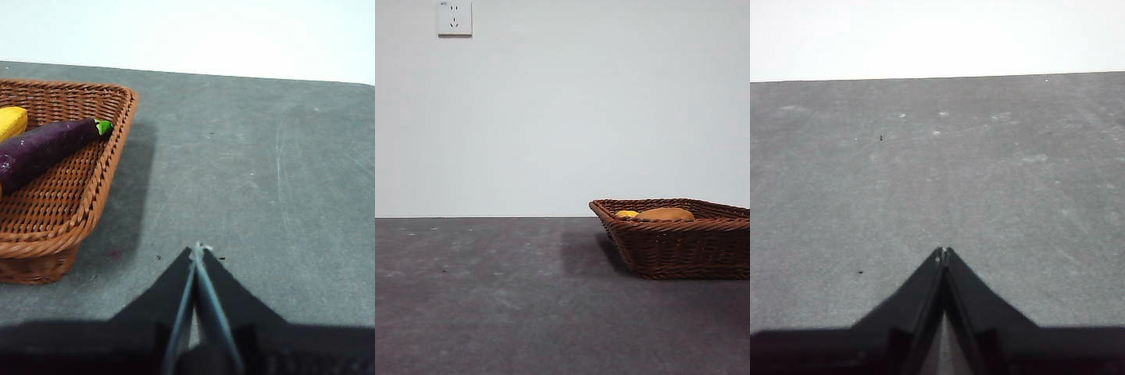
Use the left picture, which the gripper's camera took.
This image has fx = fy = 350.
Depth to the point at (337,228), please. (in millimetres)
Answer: 331
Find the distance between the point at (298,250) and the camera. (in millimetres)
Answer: 304
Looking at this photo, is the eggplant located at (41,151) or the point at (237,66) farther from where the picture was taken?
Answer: point at (237,66)
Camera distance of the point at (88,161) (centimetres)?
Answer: 38.2
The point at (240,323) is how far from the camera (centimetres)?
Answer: 7.7
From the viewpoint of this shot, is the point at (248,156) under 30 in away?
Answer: yes
